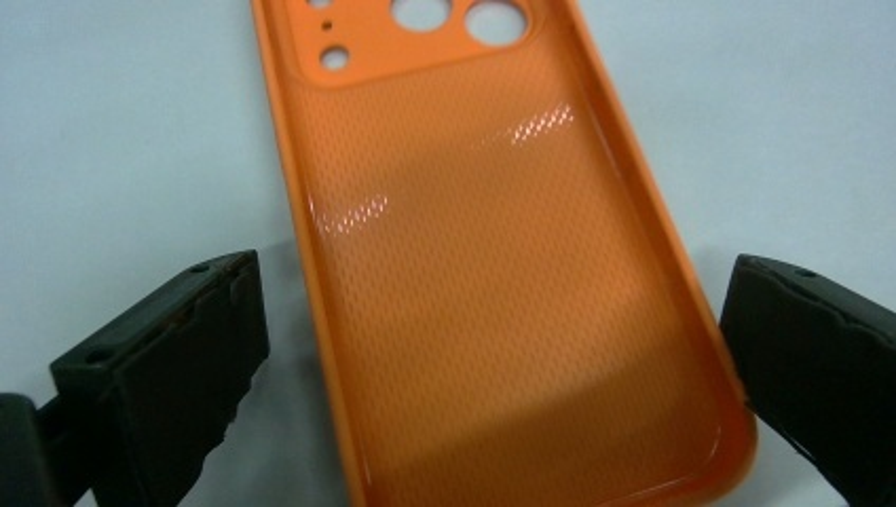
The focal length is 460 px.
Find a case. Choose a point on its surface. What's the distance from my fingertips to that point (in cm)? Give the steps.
Where the fingertips would meet: at (487, 284), depth ≈ 11.4 cm
Case: at (497, 263), depth ≈ 10.2 cm
Forward = object depth - fingertip depth = 10.2 - 11.4 = -1.2 cm
Right of the fingertips ≈ 0.1 cm
Down from the fingertips ≈ -0.5 cm
Distance = √(forward² + right² + down²) = √((-1.2)² + 0.1² + (-0.5)²) = 1.3 cm
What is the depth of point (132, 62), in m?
0.120
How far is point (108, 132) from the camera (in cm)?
11.4
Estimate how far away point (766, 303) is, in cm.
7.0
